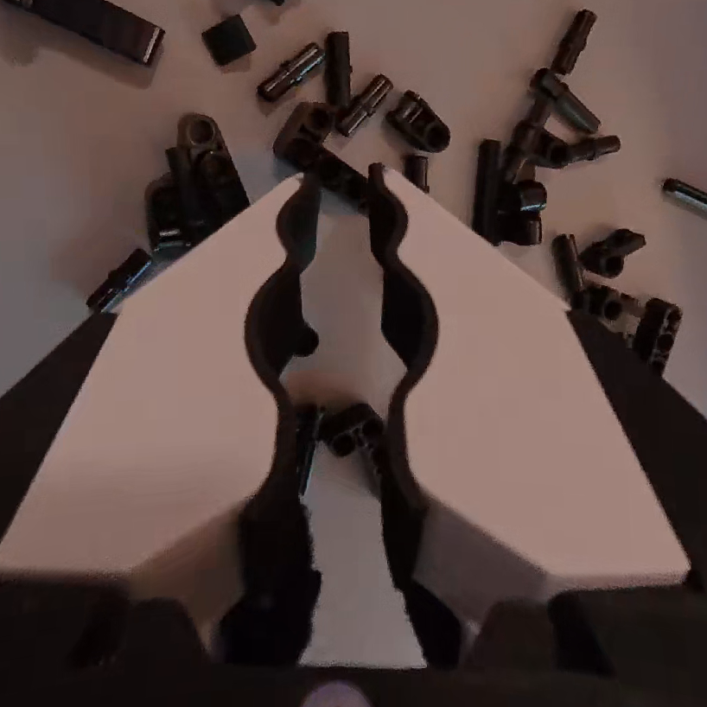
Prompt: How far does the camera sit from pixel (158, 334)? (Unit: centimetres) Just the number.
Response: 9.0

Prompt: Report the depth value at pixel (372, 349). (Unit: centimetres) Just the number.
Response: 18.2

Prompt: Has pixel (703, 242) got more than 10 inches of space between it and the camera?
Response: No

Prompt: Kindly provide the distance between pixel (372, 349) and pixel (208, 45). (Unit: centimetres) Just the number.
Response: 8.5

